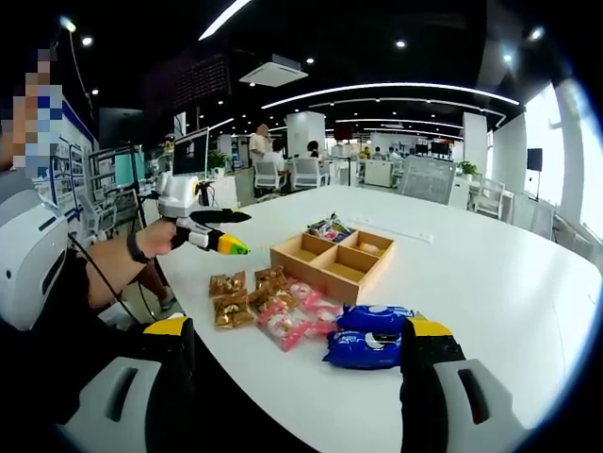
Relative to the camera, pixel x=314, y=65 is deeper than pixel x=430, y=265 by 2.34 metres.
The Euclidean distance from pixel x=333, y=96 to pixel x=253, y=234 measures 5.65 metres.
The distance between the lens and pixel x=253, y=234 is 0.59 metres.
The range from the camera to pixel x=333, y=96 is 4.63 metres.
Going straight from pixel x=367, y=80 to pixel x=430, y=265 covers 4.23 metres.
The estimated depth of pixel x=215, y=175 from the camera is 2.09 metres.
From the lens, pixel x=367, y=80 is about 3.00 metres away.
